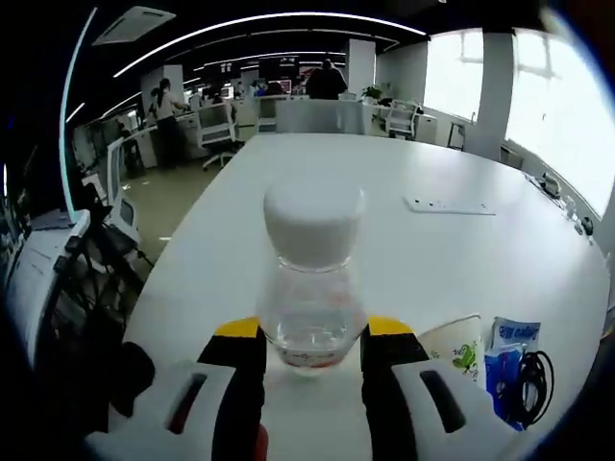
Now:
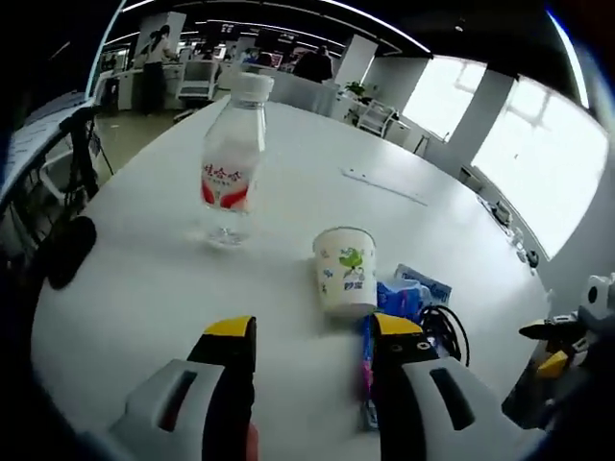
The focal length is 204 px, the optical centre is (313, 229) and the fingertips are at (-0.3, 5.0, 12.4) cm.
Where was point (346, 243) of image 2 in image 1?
[458, 341]
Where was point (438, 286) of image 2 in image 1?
[530, 326]
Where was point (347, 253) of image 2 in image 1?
[461, 352]
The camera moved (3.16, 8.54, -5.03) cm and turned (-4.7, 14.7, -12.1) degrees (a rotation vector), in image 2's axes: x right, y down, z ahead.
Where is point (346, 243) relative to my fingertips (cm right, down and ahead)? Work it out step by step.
Match in image 1: (458, 341)
Lens distortion: too large to triangulate
Estimated depth: about 19.7 cm
Right of the camera = (x - centre x) * depth / focal length = (346 - 313) * 19.7 / 204 = 3.2 cm
Down from the camera = (y - centre y) * depth / focal length = (243 - 229) * 19.7 / 204 = 1.4 cm
From the fingertips = (right, down, depth) - fingertips = (3.2, 1.4, 19.7) - (-0.3, 5.0, 12.4) = (3.5, -3.6, 7.3) cm
Between the fingers? no
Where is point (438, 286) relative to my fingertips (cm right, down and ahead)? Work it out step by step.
Match in image 1: (530, 326)
Lens distortion: too large to triangulate
Estimated depth: about 24.7 cm
Right of the camera: about 18.2 cm
Down from the camera: about 8.4 cm
From the fingertips = (right, down, depth) - fingertips = (18.2, 8.4, 24.7) - (-0.3, 5.0, 12.4) = (18.5, 3.4, 12.3) cm
Between the fingers? no
